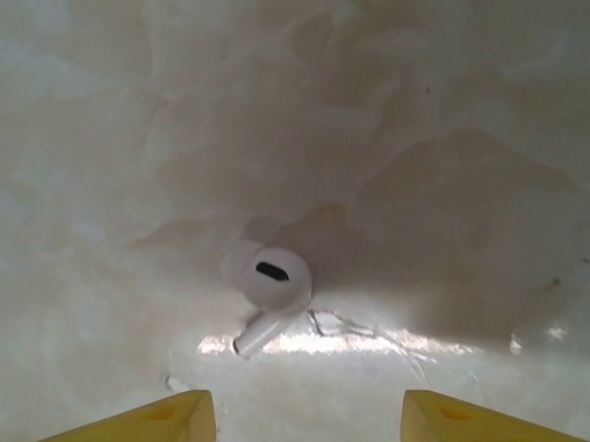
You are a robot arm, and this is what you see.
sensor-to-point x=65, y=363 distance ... 142 millimetres
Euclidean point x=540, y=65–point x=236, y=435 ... 122 millimetres
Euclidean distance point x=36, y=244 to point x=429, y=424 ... 116 millimetres
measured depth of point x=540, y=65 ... 88 millimetres
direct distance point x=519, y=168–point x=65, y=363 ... 140 millimetres
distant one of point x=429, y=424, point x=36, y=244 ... point x=36, y=244
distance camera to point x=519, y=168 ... 94 millimetres
